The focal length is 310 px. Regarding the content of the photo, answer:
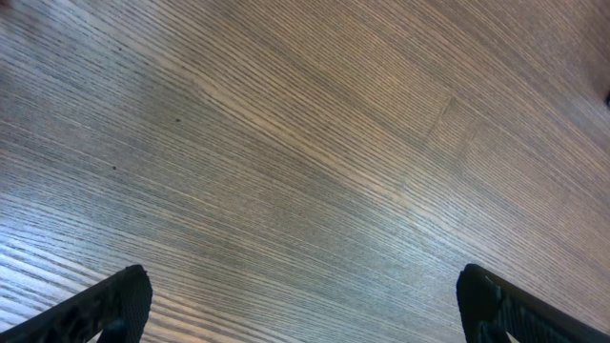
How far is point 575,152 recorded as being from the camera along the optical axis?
0.943 feet

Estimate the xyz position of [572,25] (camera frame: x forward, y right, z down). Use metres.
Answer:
(0.264, 0.229, -0.126)

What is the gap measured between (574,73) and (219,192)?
32.0 cm

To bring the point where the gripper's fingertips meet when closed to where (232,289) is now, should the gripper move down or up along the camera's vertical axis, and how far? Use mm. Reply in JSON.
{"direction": "down", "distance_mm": 47}

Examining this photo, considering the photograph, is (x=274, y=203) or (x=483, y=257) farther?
(x=483, y=257)

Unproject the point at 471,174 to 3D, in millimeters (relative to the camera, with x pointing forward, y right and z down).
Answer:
(256, 137, 2)

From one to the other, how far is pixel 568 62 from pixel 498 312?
11.65 inches

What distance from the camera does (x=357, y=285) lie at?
0.792 ft

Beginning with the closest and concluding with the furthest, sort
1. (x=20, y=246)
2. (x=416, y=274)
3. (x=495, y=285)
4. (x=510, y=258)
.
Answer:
(x=495, y=285) → (x=20, y=246) → (x=416, y=274) → (x=510, y=258)

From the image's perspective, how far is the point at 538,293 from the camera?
11.89 inches

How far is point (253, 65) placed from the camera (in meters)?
0.195

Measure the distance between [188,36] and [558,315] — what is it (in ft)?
0.665

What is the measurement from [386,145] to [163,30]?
0.537 ft

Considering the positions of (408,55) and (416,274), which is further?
(416,274)

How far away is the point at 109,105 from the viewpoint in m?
0.176

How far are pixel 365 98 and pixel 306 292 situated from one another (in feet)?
0.487

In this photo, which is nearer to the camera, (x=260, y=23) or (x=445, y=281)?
(x=260, y=23)

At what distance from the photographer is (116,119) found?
0.178 meters

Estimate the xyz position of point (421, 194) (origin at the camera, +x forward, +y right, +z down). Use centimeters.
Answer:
(24.5, 9.1, 1.8)

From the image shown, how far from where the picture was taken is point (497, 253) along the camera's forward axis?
27.8 centimetres

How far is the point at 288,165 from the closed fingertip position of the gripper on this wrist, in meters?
0.122

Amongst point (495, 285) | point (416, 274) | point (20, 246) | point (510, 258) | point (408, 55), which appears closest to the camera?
point (495, 285)

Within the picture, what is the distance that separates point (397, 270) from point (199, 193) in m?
0.165

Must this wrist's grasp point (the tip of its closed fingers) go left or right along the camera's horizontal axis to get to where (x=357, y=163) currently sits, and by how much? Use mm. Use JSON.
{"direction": "right", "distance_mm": 38}

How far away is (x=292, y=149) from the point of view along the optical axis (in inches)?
8.28

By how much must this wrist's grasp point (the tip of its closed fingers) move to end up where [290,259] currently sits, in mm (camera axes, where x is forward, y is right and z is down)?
(127, -11, 29)

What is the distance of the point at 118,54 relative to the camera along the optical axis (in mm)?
174
